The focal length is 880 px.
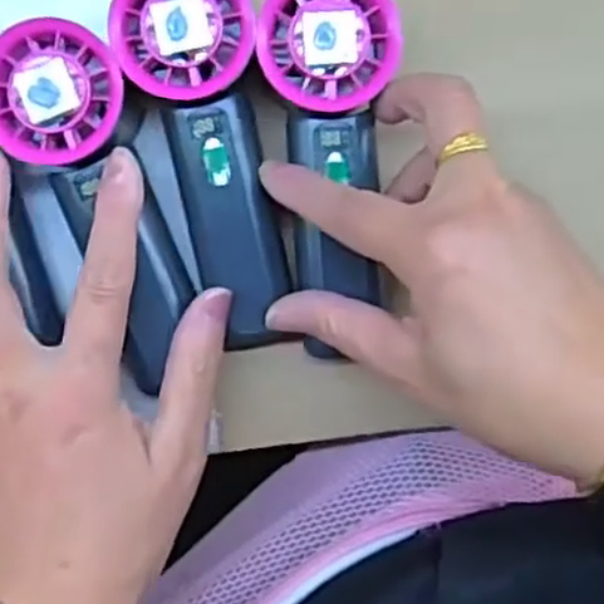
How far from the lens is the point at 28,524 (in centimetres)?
33.3

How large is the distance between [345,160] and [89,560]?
0.596 feet

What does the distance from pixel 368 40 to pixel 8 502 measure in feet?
0.733

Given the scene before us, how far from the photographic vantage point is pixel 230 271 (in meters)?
0.362

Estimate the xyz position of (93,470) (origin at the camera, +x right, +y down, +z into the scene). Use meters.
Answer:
(-0.075, 0.060, 0.325)

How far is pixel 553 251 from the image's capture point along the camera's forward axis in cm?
29.8

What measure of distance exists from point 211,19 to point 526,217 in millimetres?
145

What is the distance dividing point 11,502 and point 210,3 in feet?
0.671

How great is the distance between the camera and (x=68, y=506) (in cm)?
32.6

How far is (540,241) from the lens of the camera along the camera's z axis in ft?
0.978

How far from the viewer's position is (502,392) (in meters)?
0.291

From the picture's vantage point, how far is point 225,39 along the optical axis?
34.9cm

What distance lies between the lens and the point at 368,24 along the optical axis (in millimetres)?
339

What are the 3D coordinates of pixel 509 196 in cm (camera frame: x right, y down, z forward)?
(7.1, -3.6, 30.0)

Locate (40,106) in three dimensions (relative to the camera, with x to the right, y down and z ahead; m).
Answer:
(-0.101, -0.076, 0.340)

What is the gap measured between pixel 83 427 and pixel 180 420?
38 millimetres

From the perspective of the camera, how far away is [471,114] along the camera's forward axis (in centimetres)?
31.0

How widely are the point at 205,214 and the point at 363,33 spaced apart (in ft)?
0.317
